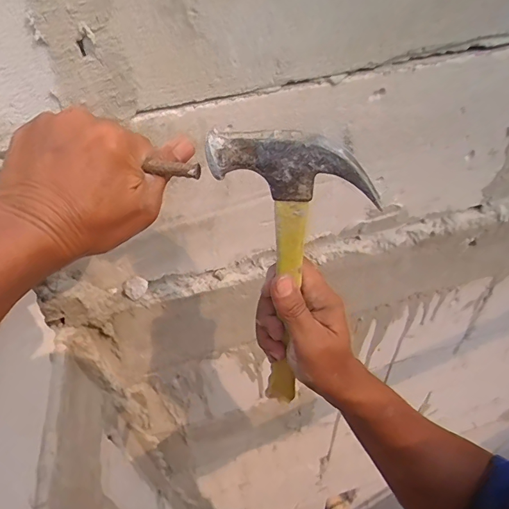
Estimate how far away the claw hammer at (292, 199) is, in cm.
32.9
